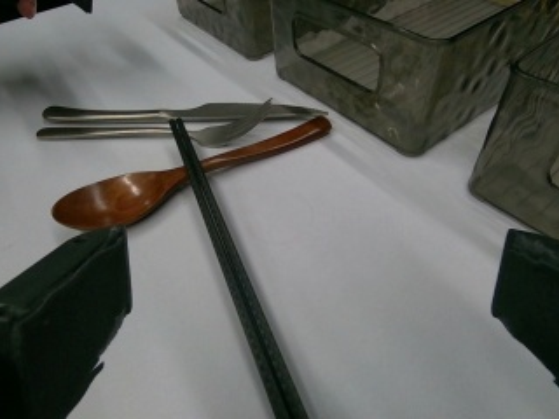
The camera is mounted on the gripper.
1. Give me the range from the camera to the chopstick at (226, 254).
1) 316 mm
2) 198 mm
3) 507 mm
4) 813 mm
2
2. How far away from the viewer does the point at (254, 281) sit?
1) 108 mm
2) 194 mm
2
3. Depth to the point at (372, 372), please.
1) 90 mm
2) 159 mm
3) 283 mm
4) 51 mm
2
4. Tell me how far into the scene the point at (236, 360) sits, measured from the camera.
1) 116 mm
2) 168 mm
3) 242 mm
2
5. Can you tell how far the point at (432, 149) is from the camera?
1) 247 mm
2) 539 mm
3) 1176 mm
1
